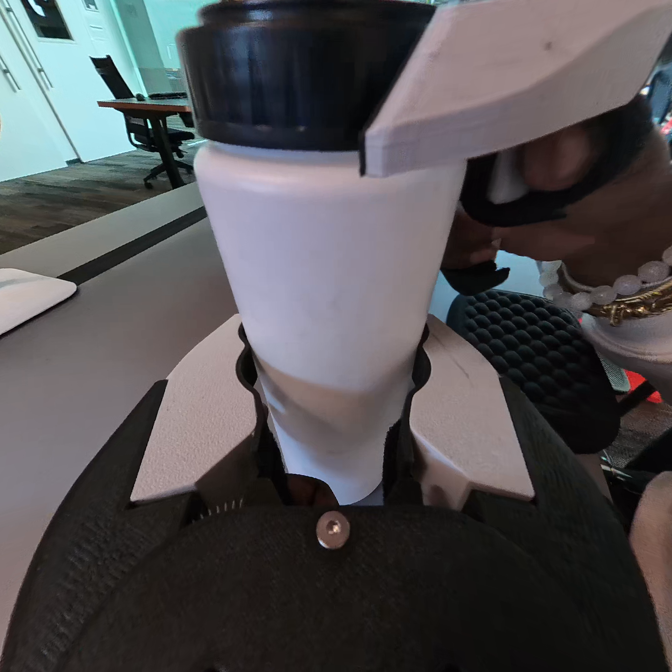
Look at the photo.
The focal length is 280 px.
From the camera, how far is pixel (x=292, y=428)? Give it in centimeters. A rough figure will do.
12
Pixel (x=149, y=564) is it farther from camera than pixel (x=2, y=502)? Return a boolean.
False
whats closer to the camera pixel (x=592, y=560) or pixel (x=139, y=294)
pixel (x=592, y=560)
